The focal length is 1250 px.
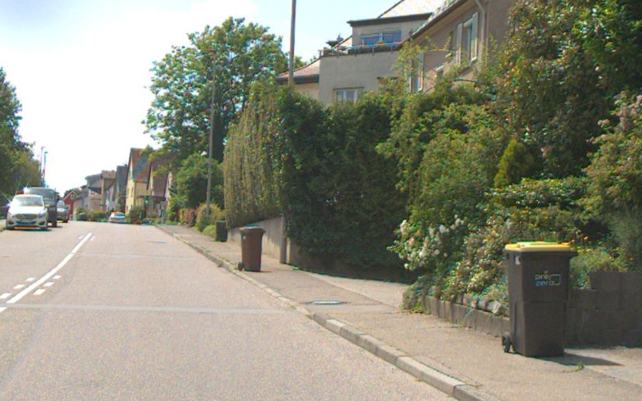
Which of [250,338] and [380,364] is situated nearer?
[380,364]

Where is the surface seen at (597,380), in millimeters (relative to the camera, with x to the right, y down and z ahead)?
(2322, 1444, 10642)

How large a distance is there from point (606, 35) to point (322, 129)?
48.7 ft

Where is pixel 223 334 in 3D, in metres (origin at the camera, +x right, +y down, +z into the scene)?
(-1.19, 1.55, 15.08)

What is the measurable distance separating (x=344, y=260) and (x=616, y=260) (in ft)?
52.7

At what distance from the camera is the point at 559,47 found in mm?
16620

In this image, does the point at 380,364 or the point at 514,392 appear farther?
the point at 380,364

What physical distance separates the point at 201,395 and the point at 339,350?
369cm

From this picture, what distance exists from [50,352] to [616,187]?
643 centimetres

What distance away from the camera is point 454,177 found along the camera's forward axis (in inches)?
682

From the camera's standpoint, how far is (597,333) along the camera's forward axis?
45.1 feet

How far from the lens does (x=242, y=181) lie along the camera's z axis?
1494 inches

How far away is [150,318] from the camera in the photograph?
16.9 meters

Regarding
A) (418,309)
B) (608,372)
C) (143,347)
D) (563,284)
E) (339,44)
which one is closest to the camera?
(608,372)

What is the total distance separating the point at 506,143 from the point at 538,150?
0.65m

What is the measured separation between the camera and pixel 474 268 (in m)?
15.7

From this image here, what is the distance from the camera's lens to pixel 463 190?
1753 cm

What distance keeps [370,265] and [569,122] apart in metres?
14.2

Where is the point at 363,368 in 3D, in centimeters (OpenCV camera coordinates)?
(41, 156, 1216)

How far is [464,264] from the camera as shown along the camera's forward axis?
16.0 metres

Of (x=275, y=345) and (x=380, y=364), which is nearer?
(x=380, y=364)

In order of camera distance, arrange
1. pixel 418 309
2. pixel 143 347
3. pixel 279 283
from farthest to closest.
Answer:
pixel 279 283, pixel 418 309, pixel 143 347

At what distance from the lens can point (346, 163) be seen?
97.5 ft
